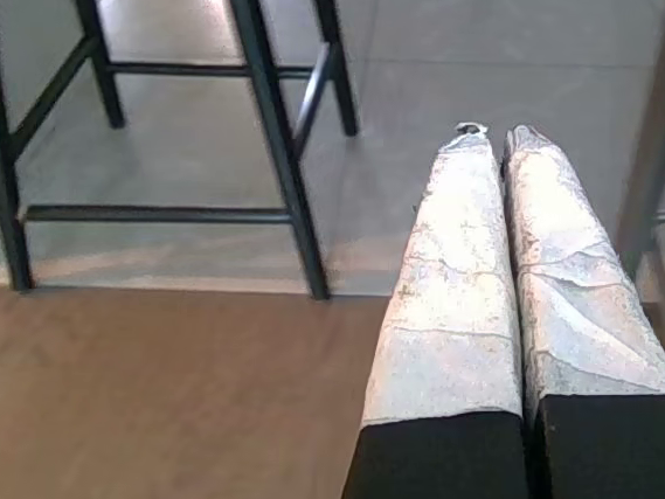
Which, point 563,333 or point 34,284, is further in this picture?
point 34,284

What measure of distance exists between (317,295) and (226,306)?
0.12 m

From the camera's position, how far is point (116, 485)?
87.1cm

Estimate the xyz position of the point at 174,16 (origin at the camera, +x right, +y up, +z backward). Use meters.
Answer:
(-0.333, 0.503, -1.655)

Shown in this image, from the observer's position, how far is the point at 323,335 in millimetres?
988

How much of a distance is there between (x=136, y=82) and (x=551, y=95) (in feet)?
2.53

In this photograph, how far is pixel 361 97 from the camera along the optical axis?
1383 millimetres

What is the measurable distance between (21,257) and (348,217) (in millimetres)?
444

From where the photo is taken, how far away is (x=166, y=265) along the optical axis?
1.10 metres

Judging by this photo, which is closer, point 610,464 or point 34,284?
point 610,464

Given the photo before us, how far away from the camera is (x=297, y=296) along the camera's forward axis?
1041 millimetres

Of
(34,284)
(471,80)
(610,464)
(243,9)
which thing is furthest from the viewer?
(471,80)

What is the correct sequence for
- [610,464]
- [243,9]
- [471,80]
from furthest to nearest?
1. [471,80]
2. [243,9]
3. [610,464]

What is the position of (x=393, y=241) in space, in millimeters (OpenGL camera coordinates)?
(93, 13, -1113)

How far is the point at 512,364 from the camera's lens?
0.08 m

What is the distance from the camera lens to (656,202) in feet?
2.60

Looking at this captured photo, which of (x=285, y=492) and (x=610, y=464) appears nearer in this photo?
(x=610, y=464)

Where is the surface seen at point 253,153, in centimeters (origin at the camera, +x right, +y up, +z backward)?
(-12.5, 16.0, -127.2)

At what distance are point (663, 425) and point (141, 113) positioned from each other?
4.529ft

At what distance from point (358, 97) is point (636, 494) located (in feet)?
4.43

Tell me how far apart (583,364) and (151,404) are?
0.90 m

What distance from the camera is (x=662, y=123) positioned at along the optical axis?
723 mm

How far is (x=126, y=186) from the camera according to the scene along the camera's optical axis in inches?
48.63
